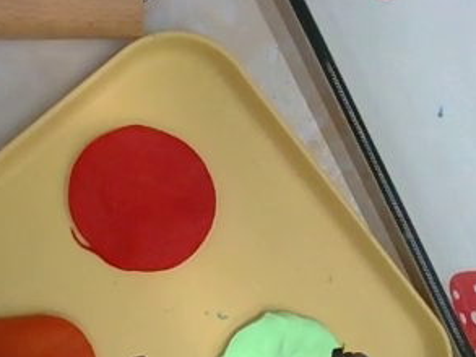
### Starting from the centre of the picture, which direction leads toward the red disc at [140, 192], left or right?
left

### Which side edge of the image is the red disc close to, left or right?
left

